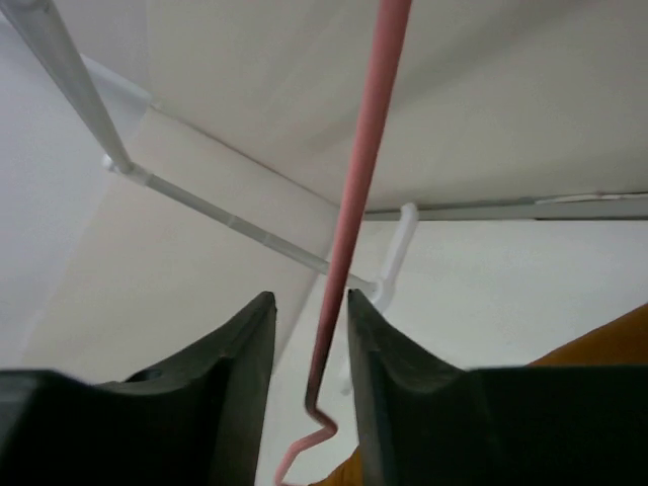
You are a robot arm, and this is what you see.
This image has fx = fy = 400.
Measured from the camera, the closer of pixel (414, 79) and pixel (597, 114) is pixel (597, 114).
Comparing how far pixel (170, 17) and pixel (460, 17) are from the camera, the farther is pixel (170, 17).
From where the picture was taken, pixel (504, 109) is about 411 millimeters away.
